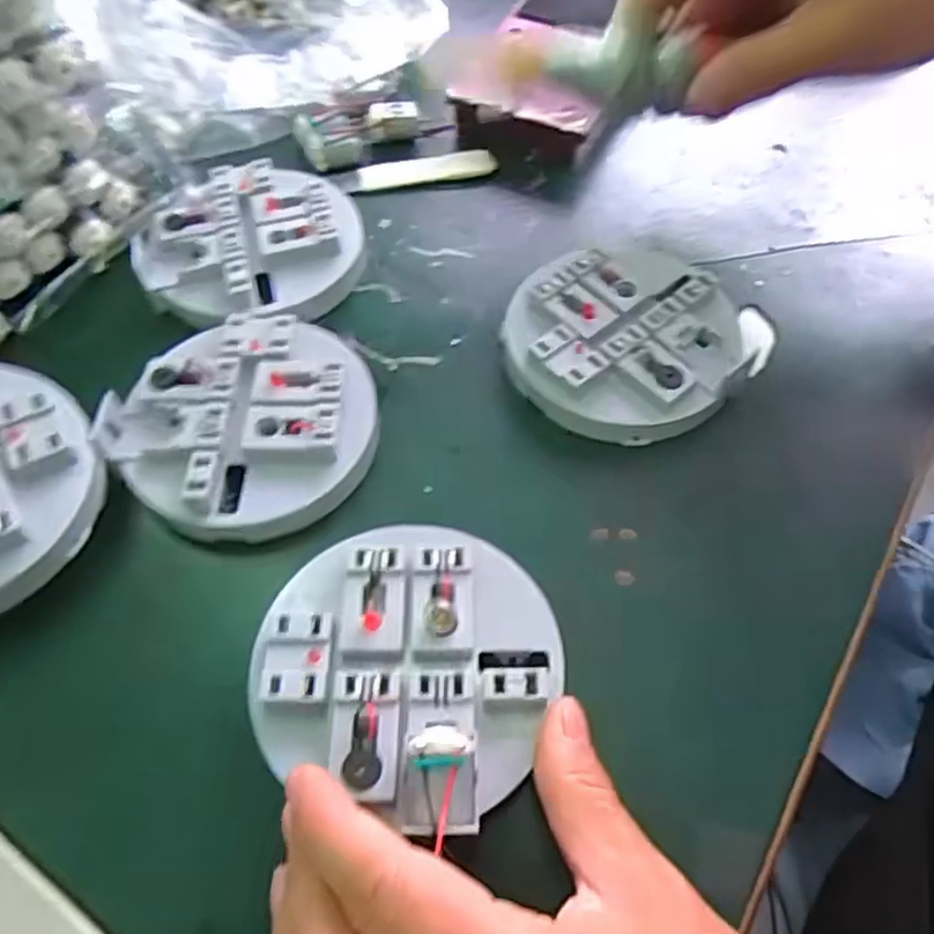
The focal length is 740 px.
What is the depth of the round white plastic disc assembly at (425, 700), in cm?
24.4
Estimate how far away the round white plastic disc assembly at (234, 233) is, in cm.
36.1
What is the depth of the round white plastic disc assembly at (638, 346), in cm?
33.2
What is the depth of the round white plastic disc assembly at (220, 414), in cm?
30.6
